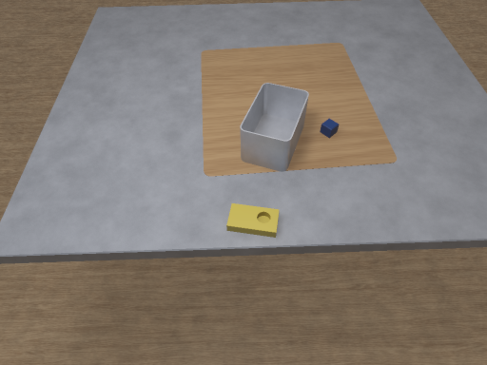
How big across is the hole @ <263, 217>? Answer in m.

0.023 meters.

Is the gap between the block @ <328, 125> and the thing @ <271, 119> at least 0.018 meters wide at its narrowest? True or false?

True.

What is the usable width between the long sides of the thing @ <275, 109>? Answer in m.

0.091 meters.

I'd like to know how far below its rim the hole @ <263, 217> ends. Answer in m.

0.013 meters.

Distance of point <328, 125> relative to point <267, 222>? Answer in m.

0.259 meters.

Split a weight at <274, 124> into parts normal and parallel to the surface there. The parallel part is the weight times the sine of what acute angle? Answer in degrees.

0°.

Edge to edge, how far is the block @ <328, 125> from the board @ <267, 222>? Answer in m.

0.218 meters.

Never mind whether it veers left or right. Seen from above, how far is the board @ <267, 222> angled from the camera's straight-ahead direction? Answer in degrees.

80°.

